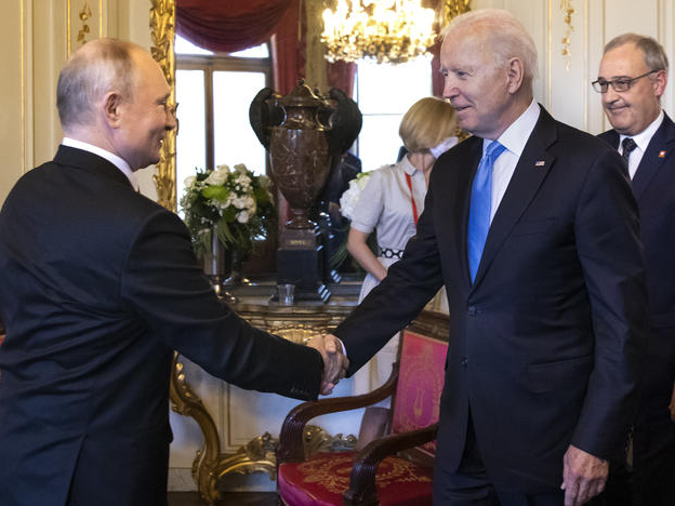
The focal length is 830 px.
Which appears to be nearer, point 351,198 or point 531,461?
point 531,461

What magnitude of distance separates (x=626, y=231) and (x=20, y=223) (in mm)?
1401

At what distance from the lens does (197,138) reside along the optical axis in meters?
4.55

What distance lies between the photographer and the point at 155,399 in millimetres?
1927

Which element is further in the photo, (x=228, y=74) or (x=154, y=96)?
(x=228, y=74)

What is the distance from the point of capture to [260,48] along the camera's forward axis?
14.7ft

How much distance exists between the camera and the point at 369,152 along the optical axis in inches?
176

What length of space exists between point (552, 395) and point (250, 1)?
3113mm

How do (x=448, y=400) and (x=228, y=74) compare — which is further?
(x=228, y=74)

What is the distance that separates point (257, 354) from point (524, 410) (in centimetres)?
68

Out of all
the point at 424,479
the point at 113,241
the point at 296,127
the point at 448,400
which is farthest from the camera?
the point at 296,127

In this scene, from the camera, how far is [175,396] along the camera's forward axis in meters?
4.33

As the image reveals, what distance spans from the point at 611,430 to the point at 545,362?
0.71ft

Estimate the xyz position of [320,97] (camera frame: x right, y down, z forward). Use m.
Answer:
(-0.09, -0.82, 4.41)

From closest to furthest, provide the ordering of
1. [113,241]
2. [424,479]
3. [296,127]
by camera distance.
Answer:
[113,241] < [424,479] < [296,127]

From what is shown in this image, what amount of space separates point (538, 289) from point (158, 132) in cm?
99

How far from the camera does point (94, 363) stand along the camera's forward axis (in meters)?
1.83

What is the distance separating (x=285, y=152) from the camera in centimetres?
439

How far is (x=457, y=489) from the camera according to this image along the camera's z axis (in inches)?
85.2

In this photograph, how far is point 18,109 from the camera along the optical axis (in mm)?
3977

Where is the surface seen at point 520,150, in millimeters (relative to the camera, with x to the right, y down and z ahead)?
(471, -263, 2142)

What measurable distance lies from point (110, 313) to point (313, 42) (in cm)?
295

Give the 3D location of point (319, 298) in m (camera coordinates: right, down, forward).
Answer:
(-0.09, 0.24, 4.33)
